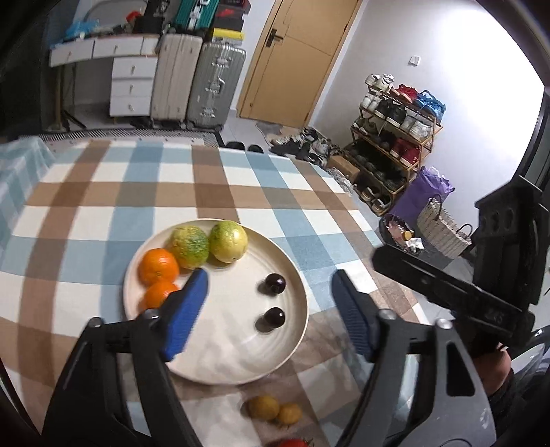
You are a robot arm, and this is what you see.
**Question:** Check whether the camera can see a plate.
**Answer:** yes

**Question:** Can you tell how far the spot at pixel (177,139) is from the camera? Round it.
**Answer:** 1.5 m

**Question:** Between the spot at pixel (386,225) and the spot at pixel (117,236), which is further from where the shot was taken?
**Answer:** the spot at pixel (386,225)

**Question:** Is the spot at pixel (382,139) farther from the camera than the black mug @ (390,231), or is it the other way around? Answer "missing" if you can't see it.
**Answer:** missing

